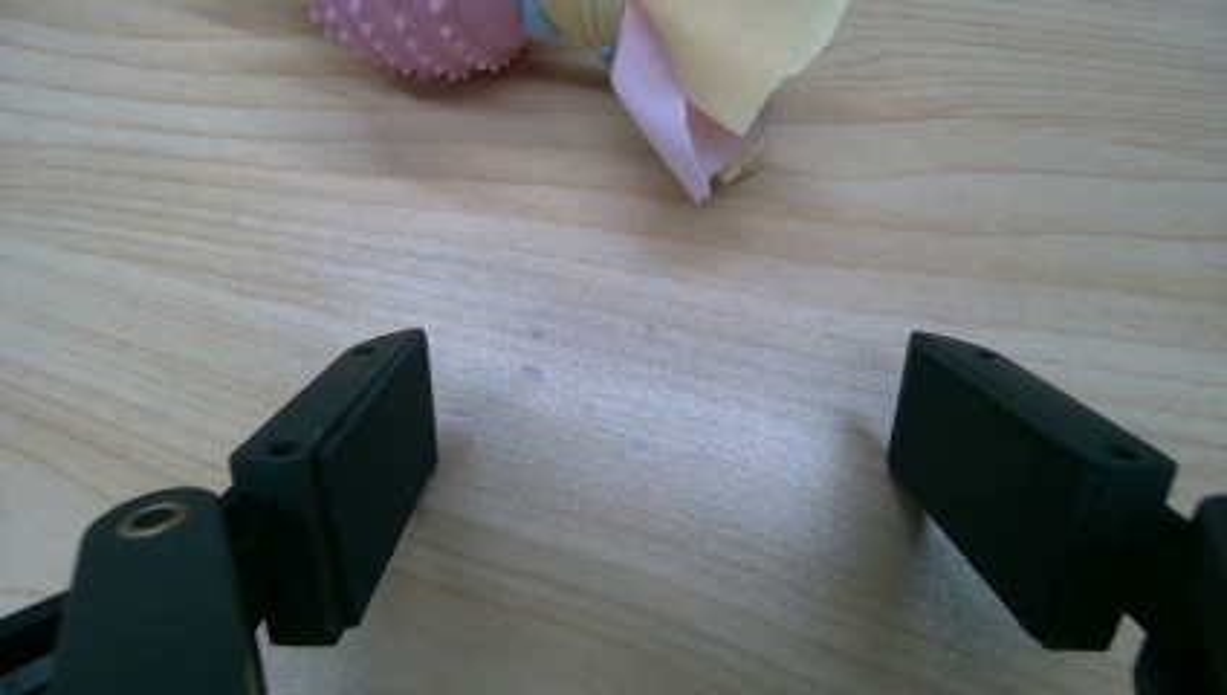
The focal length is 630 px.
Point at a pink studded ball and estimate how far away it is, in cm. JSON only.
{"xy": [432, 39], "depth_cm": 11.9}
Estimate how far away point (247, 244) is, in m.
0.12
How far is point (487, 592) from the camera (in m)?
0.09
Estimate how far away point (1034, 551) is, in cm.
6.6
